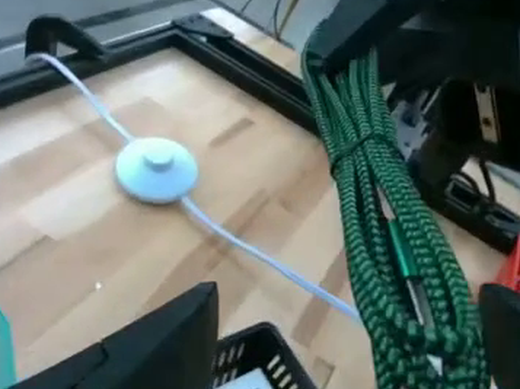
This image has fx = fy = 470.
end effector to the round puck at (155, 169) axial: 30cm
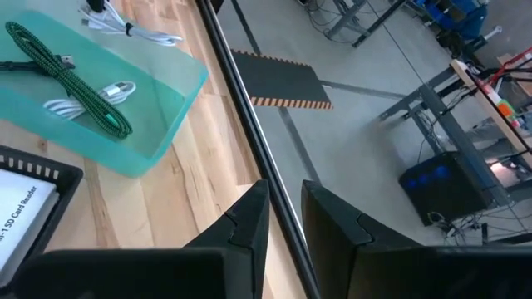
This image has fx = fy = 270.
end effector to the black rail at (248, 124) axial: 36cm
